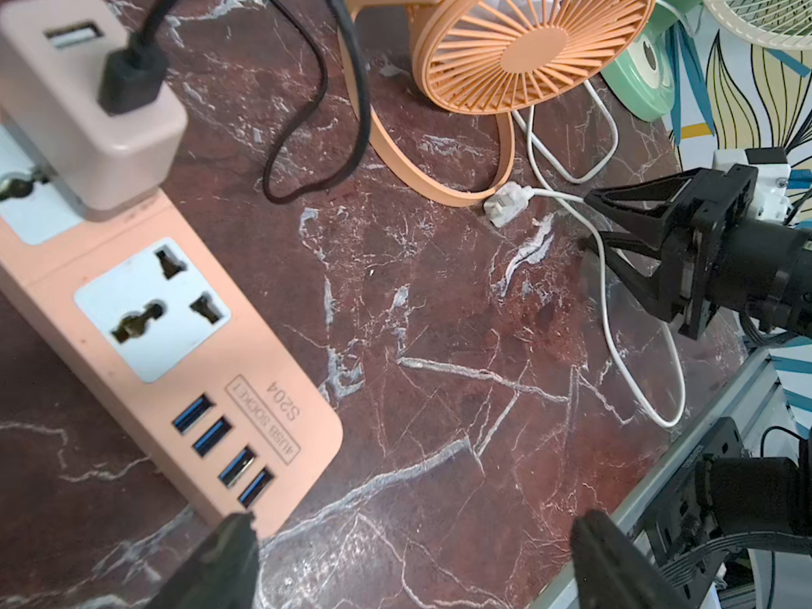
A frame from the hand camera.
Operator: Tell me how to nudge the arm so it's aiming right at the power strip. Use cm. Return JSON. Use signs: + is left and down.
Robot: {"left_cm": 9.0, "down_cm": -1.7}
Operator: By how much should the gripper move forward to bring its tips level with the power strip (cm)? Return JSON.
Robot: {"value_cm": 6.3}
